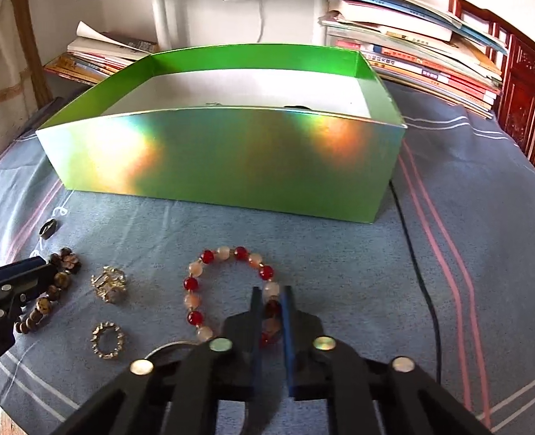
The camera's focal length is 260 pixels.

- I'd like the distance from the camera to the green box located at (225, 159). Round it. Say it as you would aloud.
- fourteen centimetres
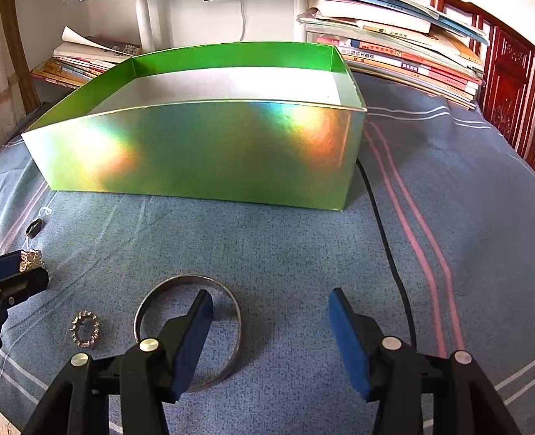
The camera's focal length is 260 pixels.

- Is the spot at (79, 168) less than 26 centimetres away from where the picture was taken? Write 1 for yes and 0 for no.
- 1
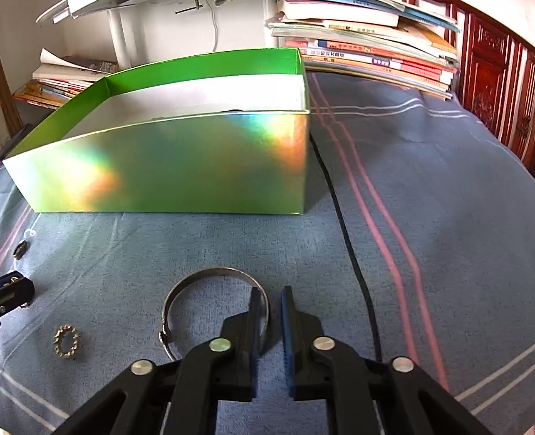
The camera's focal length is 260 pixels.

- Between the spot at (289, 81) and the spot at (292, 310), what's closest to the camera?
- the spot at (292, 310)
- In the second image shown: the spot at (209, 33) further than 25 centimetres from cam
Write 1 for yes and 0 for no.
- 1
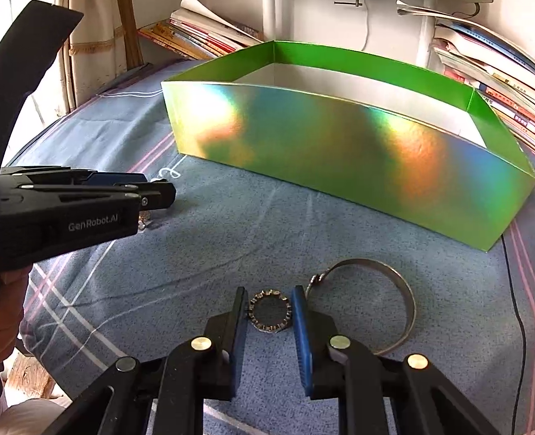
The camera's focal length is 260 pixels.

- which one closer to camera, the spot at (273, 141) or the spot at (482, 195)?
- the spot at (482, 195)
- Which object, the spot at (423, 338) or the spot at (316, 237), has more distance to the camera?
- the spot at (316, 237)
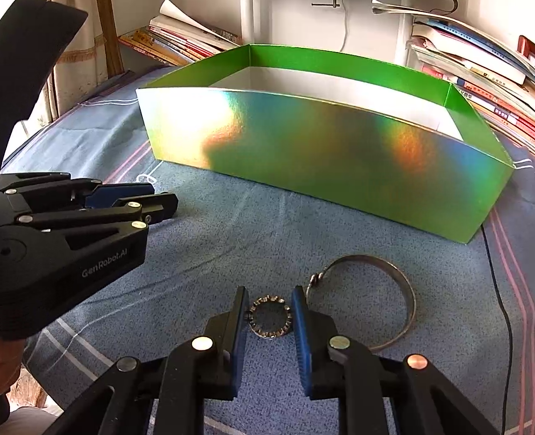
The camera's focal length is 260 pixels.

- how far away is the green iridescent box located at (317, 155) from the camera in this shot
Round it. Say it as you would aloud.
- fifteen centimetres
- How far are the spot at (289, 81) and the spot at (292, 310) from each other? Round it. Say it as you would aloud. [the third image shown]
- twenty-seven centimetres
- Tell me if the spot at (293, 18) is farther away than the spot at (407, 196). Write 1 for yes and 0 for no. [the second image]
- 1
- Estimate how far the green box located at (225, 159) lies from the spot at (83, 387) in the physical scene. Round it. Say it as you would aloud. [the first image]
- sixteen centimetres
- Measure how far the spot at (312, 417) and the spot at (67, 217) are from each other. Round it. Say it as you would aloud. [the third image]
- twenty-four centimetres
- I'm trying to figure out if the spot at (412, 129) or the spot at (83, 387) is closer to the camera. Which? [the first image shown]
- the spot at (83, 387)
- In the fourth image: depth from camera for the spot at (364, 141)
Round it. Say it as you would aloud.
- fourteen centimetres
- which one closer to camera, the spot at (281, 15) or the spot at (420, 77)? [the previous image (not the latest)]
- the spot at (420, 77)
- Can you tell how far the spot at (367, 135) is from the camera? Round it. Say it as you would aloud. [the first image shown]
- eleven centimetres
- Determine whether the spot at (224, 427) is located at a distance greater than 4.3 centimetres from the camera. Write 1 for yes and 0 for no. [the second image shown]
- 1
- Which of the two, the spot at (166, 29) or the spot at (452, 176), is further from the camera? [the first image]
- the spot at (166, 29)
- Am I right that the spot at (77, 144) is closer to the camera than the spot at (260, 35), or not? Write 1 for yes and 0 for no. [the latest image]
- 1
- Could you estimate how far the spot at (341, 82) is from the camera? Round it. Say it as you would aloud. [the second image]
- nineteen centimetres
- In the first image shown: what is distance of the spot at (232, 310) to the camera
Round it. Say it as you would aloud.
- thirteen centimetres
